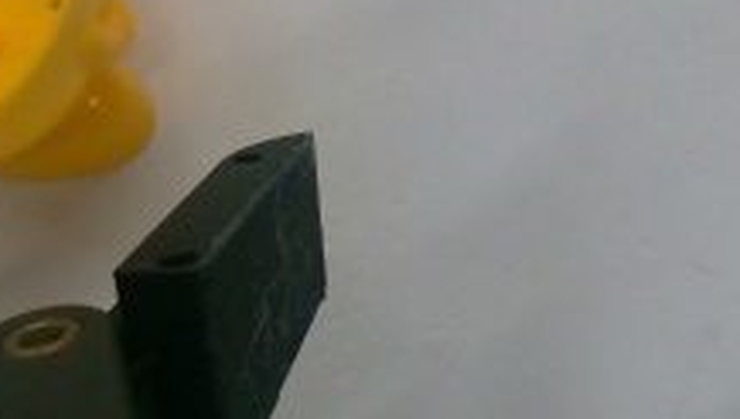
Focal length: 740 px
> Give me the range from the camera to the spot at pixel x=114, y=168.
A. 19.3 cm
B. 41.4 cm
A
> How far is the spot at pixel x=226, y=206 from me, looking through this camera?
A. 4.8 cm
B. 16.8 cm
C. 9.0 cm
C
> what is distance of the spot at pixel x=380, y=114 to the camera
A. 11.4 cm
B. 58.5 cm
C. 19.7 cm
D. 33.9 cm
C
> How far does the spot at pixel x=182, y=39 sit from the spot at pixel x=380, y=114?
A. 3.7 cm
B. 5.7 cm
B
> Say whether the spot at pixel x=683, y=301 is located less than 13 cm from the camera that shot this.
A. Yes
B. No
B
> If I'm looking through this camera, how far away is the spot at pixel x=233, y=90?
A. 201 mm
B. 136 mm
A
